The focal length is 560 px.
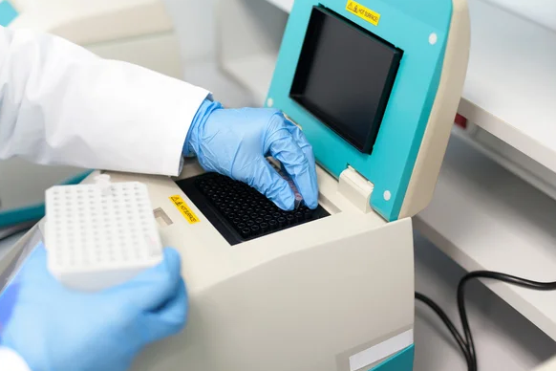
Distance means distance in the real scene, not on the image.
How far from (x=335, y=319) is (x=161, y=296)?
0.85 feet

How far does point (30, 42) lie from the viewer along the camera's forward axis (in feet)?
2.81

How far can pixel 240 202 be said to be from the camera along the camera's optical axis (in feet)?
2.58

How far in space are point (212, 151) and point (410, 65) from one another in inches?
11.9

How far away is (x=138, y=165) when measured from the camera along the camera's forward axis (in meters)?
0.81

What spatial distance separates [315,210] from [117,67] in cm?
37

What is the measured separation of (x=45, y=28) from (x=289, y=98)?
49 cm

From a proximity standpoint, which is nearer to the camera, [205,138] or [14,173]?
[205,138]

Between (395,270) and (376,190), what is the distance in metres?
0.11

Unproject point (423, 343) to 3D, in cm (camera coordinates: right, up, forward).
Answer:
(26, -28, 101)

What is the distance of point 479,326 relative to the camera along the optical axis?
103 centimetres

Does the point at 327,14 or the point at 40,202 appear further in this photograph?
the point at 40,202

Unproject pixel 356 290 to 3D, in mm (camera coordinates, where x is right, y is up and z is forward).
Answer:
(99, -132, 711)

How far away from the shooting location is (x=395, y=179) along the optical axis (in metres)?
0.73

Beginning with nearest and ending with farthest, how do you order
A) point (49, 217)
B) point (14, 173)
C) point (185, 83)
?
1. point (49, 217)
2. point (185, 83)
3. point (14, 173)

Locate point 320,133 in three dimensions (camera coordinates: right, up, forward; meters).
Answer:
(0.06, 0.08, 0.86)

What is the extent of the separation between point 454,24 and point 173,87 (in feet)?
1.38

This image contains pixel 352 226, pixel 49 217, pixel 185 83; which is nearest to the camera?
pixel 49 217

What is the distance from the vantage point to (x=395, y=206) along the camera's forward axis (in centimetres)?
73

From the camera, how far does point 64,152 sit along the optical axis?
34.1 inches

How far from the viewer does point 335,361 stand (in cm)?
72

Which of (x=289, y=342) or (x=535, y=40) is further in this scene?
(x=535, y=40)

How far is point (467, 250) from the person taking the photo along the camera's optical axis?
2.80 ft
